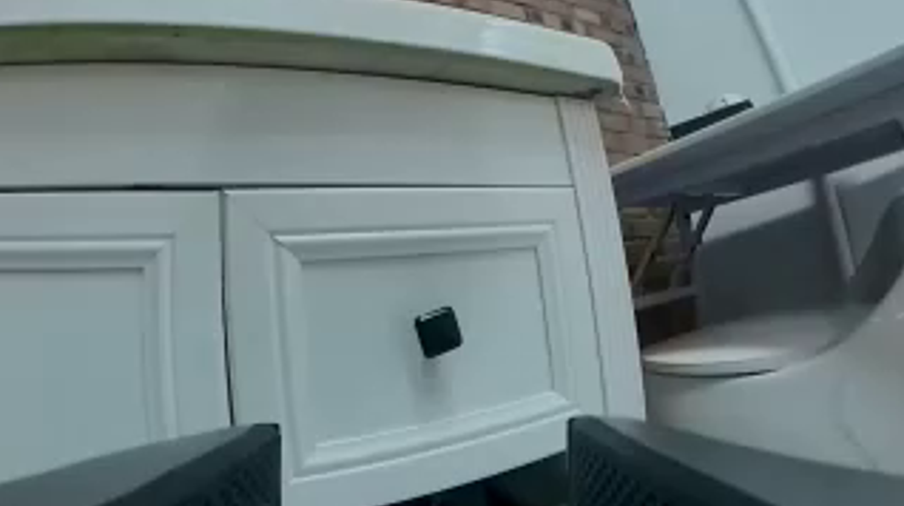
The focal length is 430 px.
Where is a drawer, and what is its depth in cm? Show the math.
Position in the image: (334, 274)
Edge pixels: (401, 187), (425, 494)
Apparent size = √((425 - 401)² + (494 - 187)²) = 308 px
Real size ≈ 22.1 cm
Distance from the camera = focal length · real size / apparent size = 430 · 22.1 / 308 = 30.9 cm
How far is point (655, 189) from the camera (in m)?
0.685
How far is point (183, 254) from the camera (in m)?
0.254
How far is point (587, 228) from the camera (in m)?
0.371
